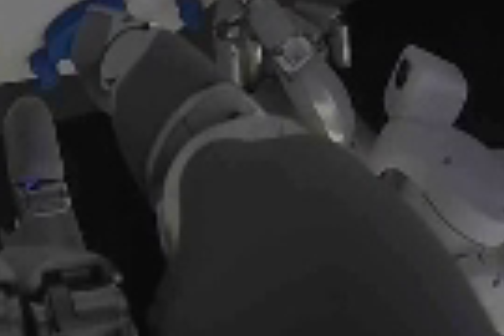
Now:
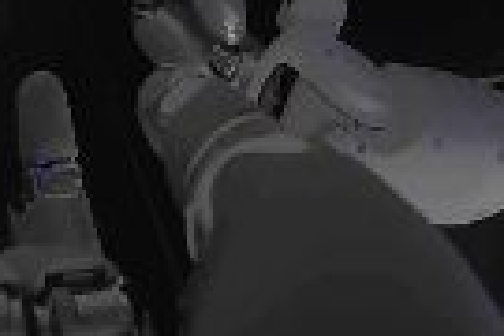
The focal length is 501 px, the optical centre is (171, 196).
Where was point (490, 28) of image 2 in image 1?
out of view
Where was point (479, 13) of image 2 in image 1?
out of view
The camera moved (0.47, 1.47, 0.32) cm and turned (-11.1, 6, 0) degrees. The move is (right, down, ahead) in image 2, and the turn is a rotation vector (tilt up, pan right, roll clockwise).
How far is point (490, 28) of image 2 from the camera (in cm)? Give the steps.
Match in image 1: out of view, so can't triangulate
Depth by eye: about 115.4 cm
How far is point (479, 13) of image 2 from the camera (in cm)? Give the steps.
Match in image 1: out of view, so can't triangulate
Depth by eye: about 115.3 cm
